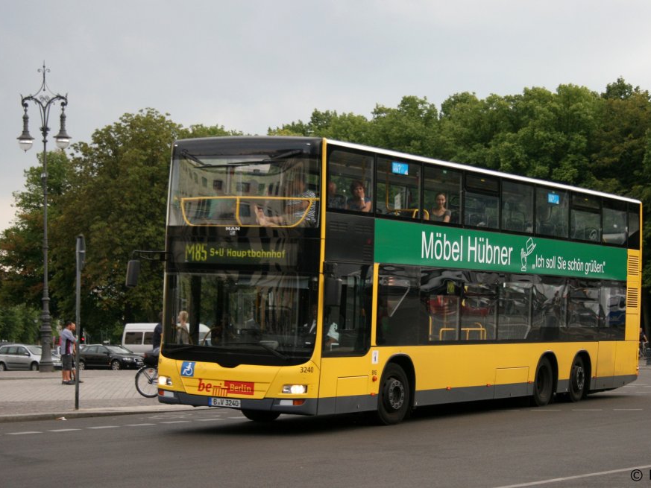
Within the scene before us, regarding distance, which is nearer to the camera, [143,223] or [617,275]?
[617,275]

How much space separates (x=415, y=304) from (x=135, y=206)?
147 feet

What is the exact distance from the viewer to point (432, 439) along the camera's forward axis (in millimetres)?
15118

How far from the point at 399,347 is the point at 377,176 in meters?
2.67

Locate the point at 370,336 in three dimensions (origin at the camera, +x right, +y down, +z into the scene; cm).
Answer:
(68, 137, 1663)

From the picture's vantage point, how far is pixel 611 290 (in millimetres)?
23903

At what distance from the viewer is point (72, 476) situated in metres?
11.1

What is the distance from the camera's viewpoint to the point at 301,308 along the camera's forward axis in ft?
50.4

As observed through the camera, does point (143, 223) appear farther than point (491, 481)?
Yes

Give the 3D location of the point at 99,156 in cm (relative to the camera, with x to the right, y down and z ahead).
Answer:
(-1277, -493, 6352)

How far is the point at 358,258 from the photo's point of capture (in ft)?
53.8

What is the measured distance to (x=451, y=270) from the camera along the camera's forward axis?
734 inches

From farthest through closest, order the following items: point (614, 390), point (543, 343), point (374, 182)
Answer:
1. point (614, 390)
2. point (543, 343)
3. point (374, 182)

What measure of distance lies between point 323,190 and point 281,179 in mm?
601

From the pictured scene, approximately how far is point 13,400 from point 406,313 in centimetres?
919

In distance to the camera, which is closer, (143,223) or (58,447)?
(58,447)

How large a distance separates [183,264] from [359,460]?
4.68 meters

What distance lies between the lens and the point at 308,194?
51.1 ft

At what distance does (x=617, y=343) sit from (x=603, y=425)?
7.37 meters

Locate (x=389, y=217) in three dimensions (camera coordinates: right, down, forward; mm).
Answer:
(985, -401, 17209)

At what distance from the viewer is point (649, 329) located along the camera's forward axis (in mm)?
65358

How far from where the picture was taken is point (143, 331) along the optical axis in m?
60.2

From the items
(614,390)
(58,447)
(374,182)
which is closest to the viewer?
(58,447)
